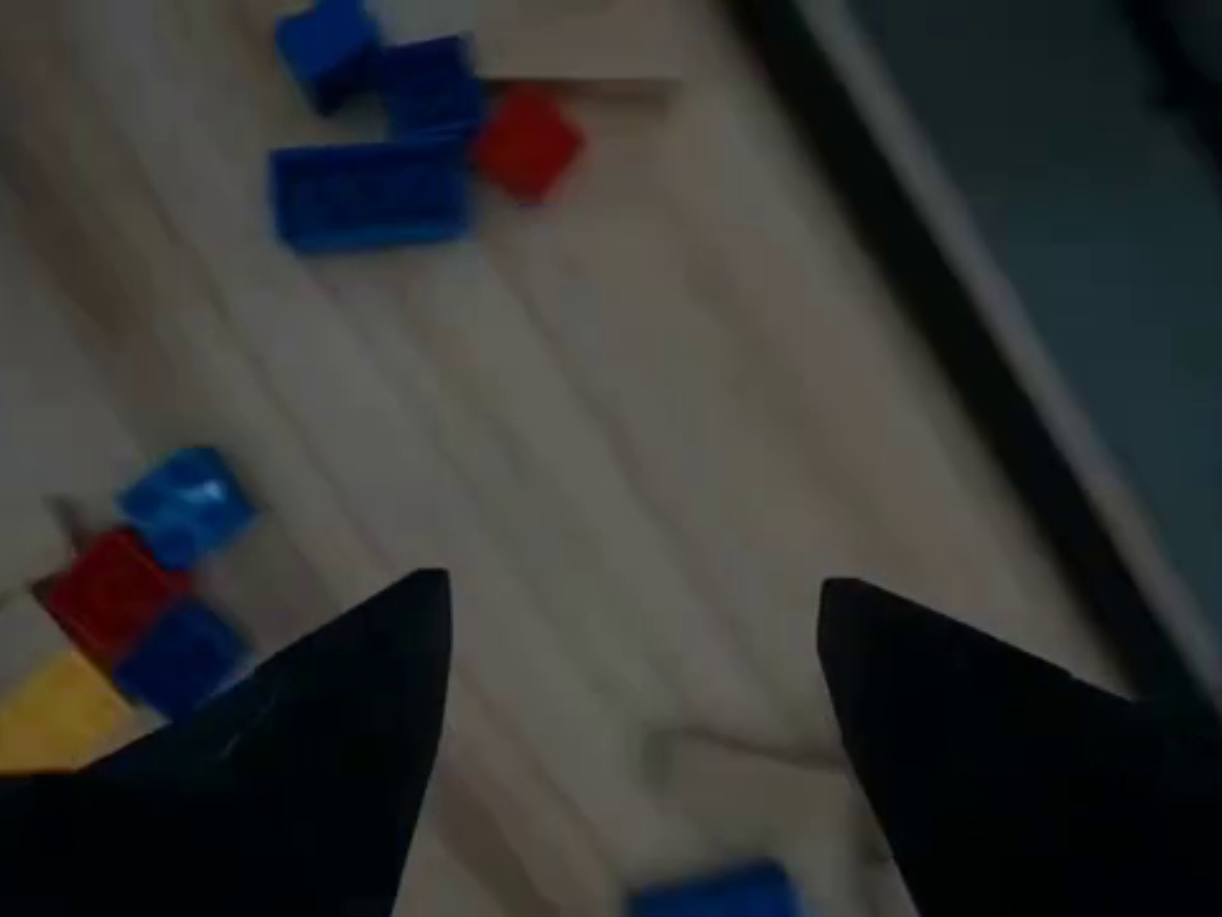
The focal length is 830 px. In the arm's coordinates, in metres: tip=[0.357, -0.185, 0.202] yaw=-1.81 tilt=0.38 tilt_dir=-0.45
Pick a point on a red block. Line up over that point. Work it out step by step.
Red block: pixel (528, 143)
Where the gripper would land: (548, 515)
Gap right in the picture ≈ -0.009 m
Gap up in the picture ≈ 0.134 m
Picture right, in the arm's axes = (cos(yaw), sin(yaw)) = (cos(-1.81), sin(-1.81)) = (-0.237, -0.972)
Picture up, in the arm's axes = (-sin(yaw), cos(yaw)) = (0.972, -0.237)
Move = gap right · picture right + gap up · picture up = -0.009 · (-0.237, -0.972) + 0.134 · (0.972, -0.237) = (0.132, -0.023) m
New position = tip + move = (0.357, -0.185) + (0.132, -0.023) = (0.489, -0.208) m
Length of the move = √(0.132² + (-0.023)²) = 0.134 m
Lined up before moving (within 0.02 m)? 0.134 ≥ 0.02, so no
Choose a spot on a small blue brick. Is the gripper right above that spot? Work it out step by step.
Small blue brick: pixel (189, 510)
Where the gripper would land: (548, 515)
Gap right in the picture ≈ -0.124 m
Gap up in the picture ≈ 0.004 m
Picture right, in the arm's axes = (cos(yaw), sin(yaw)) = (cos(-1.81), sin(-1.81)) = (-0.237, -0.972)
Picture up, in the arm's axes = (-sin(yaw), cos(yaw)) = (0.972, -0.237)
Move = gap right · picture right + gap up · picture up = -0.124 · (-0.237, -0.972) + 0.004 · (0.972, -0.237) = (0.033, 0.120) m
New position = tip + move = (0.357, -0.185) + (0.033, 0.120) = (0.390, -0.065) m
Length of the move = √(0.033² + 0.120²) = 0.124 m
Lined up (within 0.02 m)? 0.124 ≥ 0.02, so no
